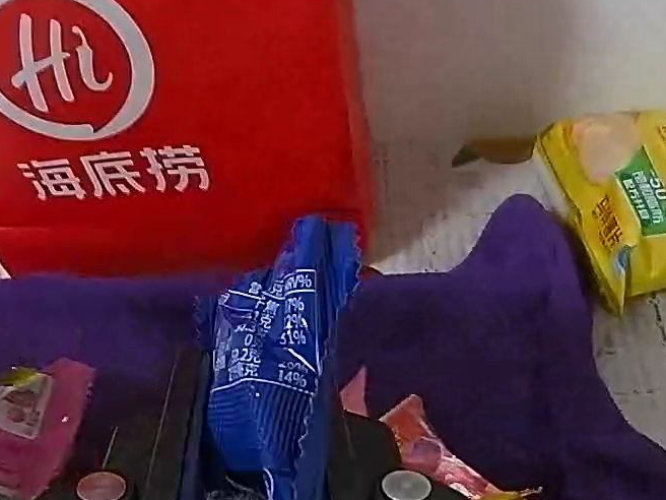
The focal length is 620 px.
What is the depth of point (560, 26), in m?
0.33
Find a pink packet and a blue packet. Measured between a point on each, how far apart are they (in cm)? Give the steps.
Pink packet: at (6, 444), depth ≈ 22.2 cm
Blue packet: at (271, 402), depth ≈ 8.7 cm
Difference across the image ≈ 12.1 cm
Depth difference = 22.2 − 8.7 = 13.5 cm
Distance = √(difference across the image² + depth difference²) = √(12.1² + 13.5²) = 18.1 cm
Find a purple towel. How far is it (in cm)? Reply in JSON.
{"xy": [491, 338], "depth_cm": 26.8}
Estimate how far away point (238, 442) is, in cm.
8.8
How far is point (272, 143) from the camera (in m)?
0.26
